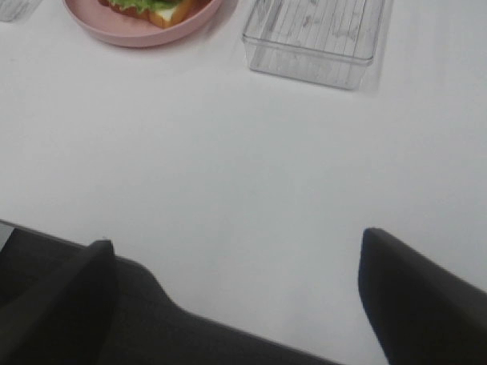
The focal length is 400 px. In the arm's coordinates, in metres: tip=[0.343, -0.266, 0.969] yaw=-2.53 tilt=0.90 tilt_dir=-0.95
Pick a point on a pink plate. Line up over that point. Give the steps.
Pink plate: at (110, 26)
Spot straight below the gripper: (226, 343)
Gap right in the image ≈ -0.137 m
Gap up in the image ≈ 0.346 m
Image right, in the arm's axes = (cos(yaw), sin(yaw)) = (cos(-2.53), sin(-2.53)) = (-0.819, -0.574)
Image up, in the arm's axes = (-sin(yaw), cos(yaw)) = (0.574, -0.819)
Move = gap right · image right + gap up · image up = -0.137 · (-0.819, -0.574) + 0.346 · (0.574, -0.819) = (0.311, -0.205) m
Target = tip + move = (0.343, -0.266) + (0.311, -0.205) = (0.654, -0.471) m
Distance to move = √(0.311² + (-0.205)²) = 0.372 m
Already lined up (within 0.02 m)? 0.372 ≥ 0.02, so no
